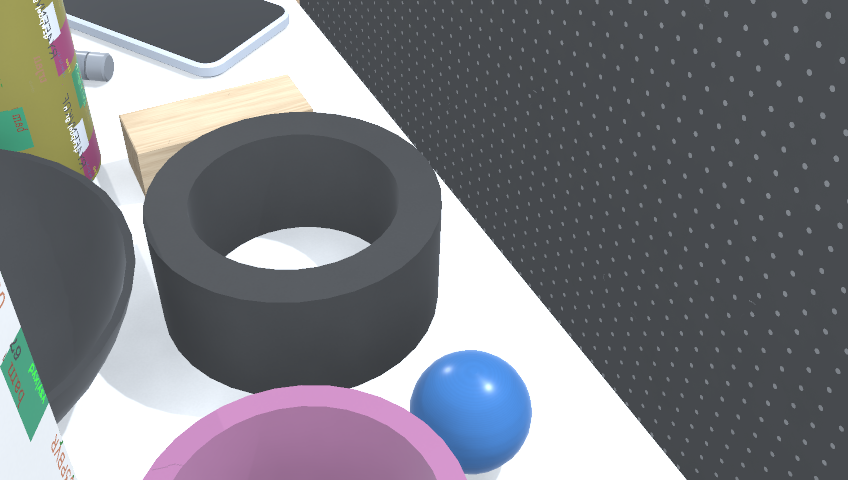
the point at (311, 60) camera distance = 51.3 centimeters
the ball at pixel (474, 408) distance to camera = 30.2 centimeters
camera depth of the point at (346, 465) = 30.4 centimeters
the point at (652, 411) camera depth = 90.4 centimeters
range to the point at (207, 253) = 33.3 centimeters
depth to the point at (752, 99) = 66.5 centimeters
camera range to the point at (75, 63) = 40.0 centimeters
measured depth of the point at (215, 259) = 33.1 centimeters
